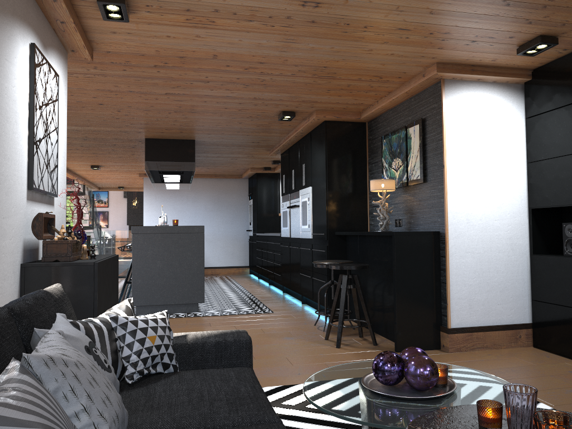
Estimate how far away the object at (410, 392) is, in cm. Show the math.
Endpoints: (360, 381), (456, 387)
True size ≈ 40.8 cm
Size in pixels = √((456 − 360)² + (387 − 381)²) = 96 px
Focal length ≈ 500 px
Distance = focal length × true size / size in pixels = 500 × 40.8 / 96 = 212.5 cm
